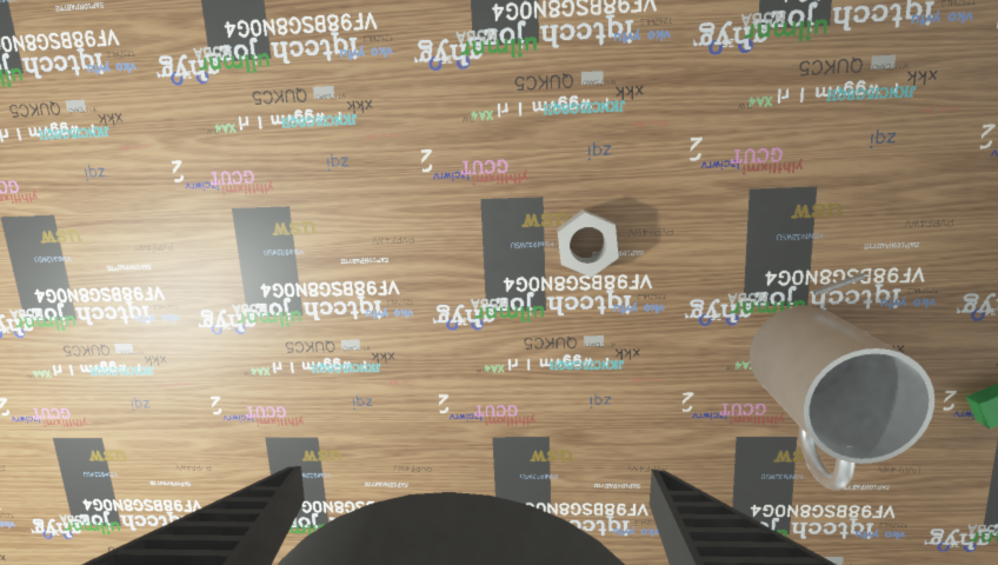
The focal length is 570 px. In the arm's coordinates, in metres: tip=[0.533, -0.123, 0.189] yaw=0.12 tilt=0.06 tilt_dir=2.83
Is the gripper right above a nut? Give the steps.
Nut: pixel (594, 260)
Spot straight below the gripper: (518, 277)
Error right in the image ≈ 0.052 m
Error up in the image ≈ 0.016 m
Image right, in the arm's axes = (cos(yaw), sin(yaw)) = (cos(0.12), sin(0.12)) = (0.993, 0.120)
Image up, in the arm's axes = (-sin(yaw), cos(yaw)) = (-0.120, 0.993)
Move = error right × image right + error up × image up = 0.052 × (0.993, 0.120) + 0.016 × (-0.120, 0.993) = (0.050, 0.022) m
New position = tip + move = (0.533, -0.123) + (0.050, 0.022) = (0.583, -0.101) m
Length of the move = √(0.050² + 0.022²) = 0.055 m
Lined up (within 0.02 m)? 0.055 ≥ 0.02, so no
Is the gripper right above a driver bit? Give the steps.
Driver bit: pixel (839, 284)
Spot straight below the gripper: (518, 277)
Error right in the image ≈ 0.221 m
Error up in the image ≈ -0.002 m
Image right, in the arm's axes = (cos(yaw), sin(yaw)) = (cos(0.12), sin(0.12)) = (0.993, 0.120)
Image up, in the arm's axes = (-sin(yaw), cos(yaw)) = (-0.120, 0.993)
Move = error right × image right + error up × image up = 0.221 × (0.993, 0.120) + (-0.002) × (-0.120, 0.993) = (0.220, 0.025) m
New position = tip + move = (0.533, -0.123) + (0.220, 0.025) = (0.753, -0.098) m
Length of the move = √(0.220² + 0.025²) = 0.221 m
Lined up (within 0.02 m)? 0.221 ≥ 0.02, so no
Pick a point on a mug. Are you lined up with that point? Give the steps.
Mug: pixel (849, 397)
Spot straight below the gripper: (518, 277)
Error right in the image ≈ 0.226 m
Error up in the image ≈ -0.075 m
Image right, in the arm's axes = (cos(yaw), sin(yaw)) = (cos(0.12), sin(0.12)) = (0.993, 0.120)
Image up, in the arm's axes = (-sin(yaw), cos(yaw)) = (-0.120, 0.993)
Move = error right × image right + error up × image up = 0.226 × (0.993, 0.120) + (-0.075) × (-0.120, 0.993) = (0.233, -0.047) m
New position = tip + move = (0.533, -0.123) + (0.233, -0.047) = (0.766, -0.170) m
Length of the move = √(0.233² + (-0.047)²) = 0.238 m
Lined up (within 0.02 m)? 0.238 ≥ 0.02, so no
